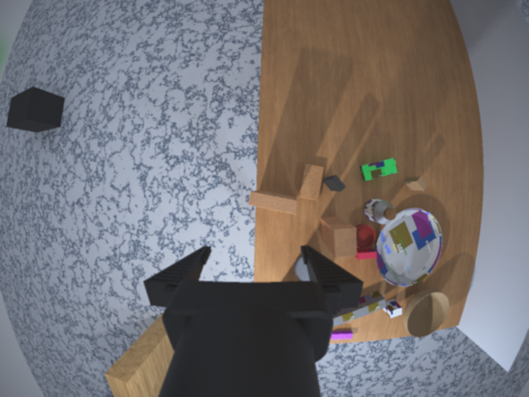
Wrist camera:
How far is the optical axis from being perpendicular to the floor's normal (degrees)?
85

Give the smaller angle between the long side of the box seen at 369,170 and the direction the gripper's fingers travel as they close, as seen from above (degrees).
14

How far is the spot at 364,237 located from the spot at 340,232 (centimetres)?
22.5

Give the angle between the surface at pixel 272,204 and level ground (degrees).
0

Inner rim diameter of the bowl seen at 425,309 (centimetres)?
16.0

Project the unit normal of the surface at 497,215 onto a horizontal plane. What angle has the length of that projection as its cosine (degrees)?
0

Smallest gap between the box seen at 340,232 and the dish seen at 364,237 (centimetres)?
3.9

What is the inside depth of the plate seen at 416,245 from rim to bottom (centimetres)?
2.1

